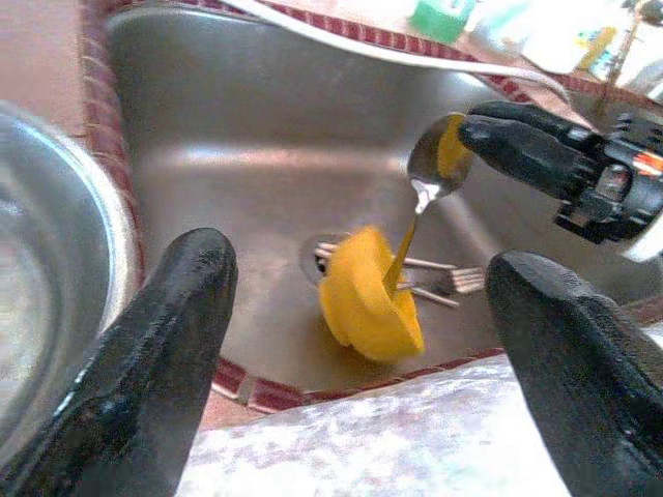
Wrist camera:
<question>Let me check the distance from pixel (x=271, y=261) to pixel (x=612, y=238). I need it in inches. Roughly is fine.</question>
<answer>approximately 11 inches</answer>
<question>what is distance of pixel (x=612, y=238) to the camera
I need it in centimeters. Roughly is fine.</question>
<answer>approximately 22 centimeters</answer>
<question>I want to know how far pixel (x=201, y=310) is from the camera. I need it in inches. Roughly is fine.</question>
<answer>approximately 3 inches</answer>
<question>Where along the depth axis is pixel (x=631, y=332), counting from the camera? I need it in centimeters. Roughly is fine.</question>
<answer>approximately 7 centimeters</answer>
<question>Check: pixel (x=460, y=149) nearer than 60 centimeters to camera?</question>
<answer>yes</answer>
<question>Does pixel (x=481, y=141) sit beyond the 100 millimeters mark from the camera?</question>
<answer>yes</answer>
